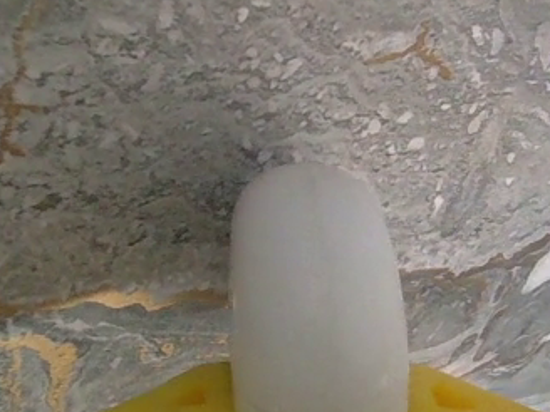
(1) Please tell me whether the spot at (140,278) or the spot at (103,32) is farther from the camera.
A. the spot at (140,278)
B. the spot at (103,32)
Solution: A
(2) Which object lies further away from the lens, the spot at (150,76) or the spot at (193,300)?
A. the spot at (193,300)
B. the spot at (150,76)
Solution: A
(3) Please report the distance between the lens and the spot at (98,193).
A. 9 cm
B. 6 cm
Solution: A
